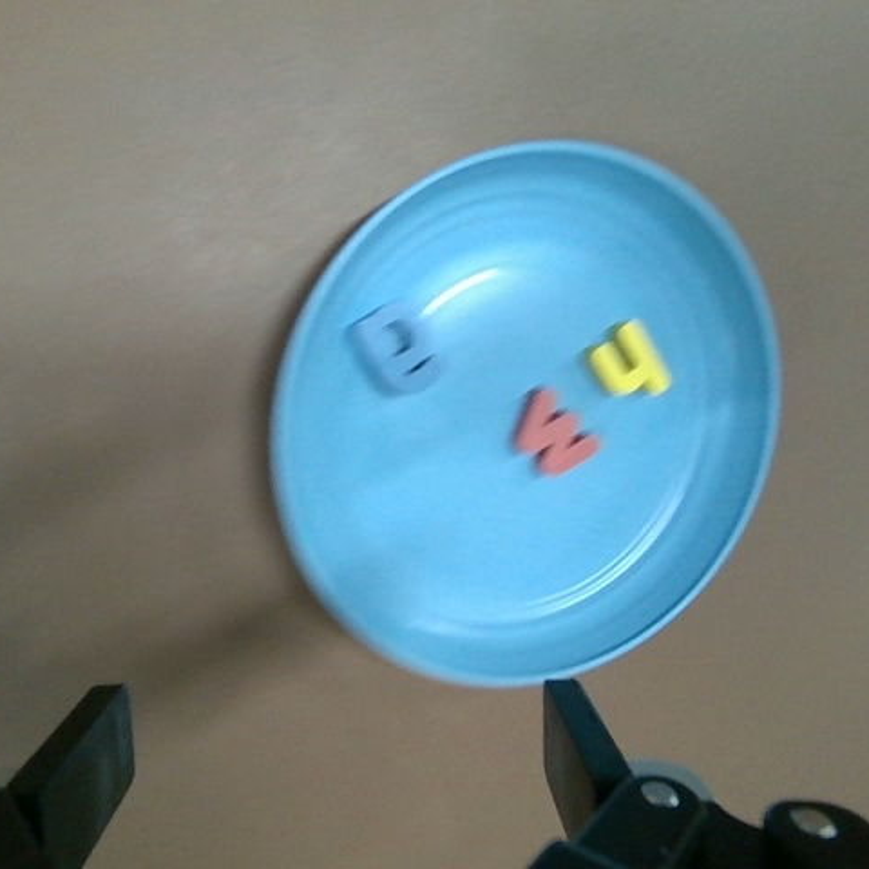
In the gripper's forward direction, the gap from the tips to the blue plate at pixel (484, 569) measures 10.9 centimeters.
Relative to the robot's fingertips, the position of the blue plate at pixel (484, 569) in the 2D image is higher.
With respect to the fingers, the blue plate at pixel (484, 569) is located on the right.
